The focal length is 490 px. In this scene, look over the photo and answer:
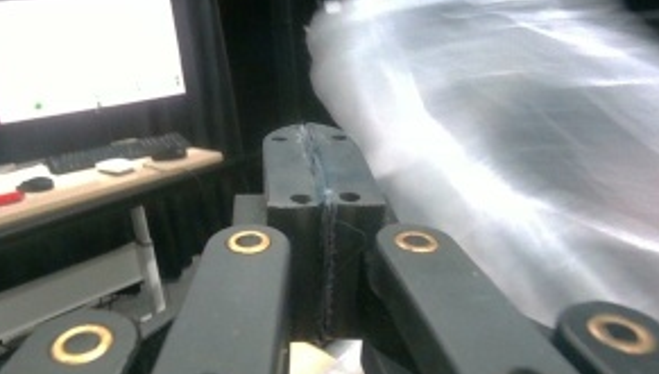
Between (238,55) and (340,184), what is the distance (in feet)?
6.62

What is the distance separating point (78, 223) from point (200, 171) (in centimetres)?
35.1

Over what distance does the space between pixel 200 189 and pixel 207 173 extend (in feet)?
0.16

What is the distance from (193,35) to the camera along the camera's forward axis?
6.311 ft

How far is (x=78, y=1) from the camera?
140.8 centimetres

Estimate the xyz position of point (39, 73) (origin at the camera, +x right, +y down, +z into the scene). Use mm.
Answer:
(-853, -335, 1370)

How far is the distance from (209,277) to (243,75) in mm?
2045

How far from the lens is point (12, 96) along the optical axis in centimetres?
133.3

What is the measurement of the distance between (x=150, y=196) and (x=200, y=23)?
1.00 meters

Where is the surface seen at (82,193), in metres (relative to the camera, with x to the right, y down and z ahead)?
(-0.596, 0.016, 1.131)

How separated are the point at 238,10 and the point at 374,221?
2.04m

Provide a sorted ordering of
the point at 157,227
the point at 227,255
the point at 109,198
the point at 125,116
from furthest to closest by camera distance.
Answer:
the point at 157,227 > the point at 125,116 > the point at 109,198 > the point at 227,255

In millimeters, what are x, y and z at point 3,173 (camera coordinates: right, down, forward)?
(-956, -41, 1348)

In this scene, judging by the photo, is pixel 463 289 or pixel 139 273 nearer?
pixel 463 289

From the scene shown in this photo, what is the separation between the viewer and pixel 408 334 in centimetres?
6.9

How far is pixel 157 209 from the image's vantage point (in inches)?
77.32

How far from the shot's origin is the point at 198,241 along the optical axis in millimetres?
2122

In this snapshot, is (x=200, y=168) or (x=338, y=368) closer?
(x=338, y=368)

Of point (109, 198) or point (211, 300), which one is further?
point (109, 198)

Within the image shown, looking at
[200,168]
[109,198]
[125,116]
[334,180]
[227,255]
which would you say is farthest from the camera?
[125,116]

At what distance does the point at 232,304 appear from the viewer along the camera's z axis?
6.4 centimetres

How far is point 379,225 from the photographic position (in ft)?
0.30

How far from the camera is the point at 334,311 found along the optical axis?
0.313 feet
